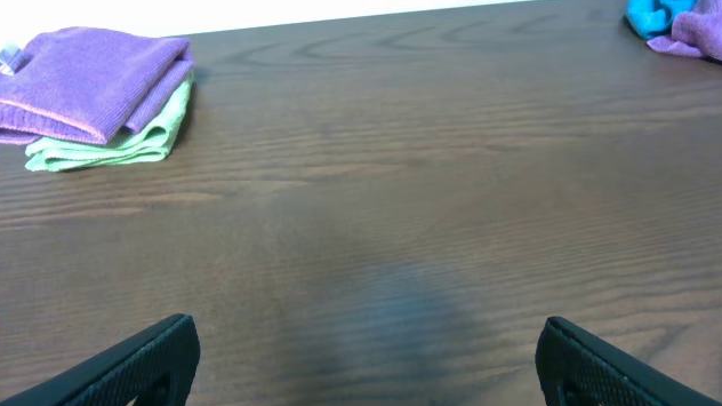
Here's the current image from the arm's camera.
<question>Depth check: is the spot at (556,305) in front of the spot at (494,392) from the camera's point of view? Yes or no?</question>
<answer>No.</answer>
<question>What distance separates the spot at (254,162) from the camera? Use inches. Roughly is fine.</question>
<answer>13</answer>
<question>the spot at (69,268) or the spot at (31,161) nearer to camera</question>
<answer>spot at (69,268)</answer>
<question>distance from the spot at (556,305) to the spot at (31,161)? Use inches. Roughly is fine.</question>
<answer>17</answer>
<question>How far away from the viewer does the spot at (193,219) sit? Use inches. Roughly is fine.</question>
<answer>12</answer>
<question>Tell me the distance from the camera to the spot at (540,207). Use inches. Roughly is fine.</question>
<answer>12</answer>
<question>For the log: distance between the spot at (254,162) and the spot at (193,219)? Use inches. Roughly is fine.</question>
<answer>3</answer>
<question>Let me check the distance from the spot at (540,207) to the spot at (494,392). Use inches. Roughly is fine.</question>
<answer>6</answer>
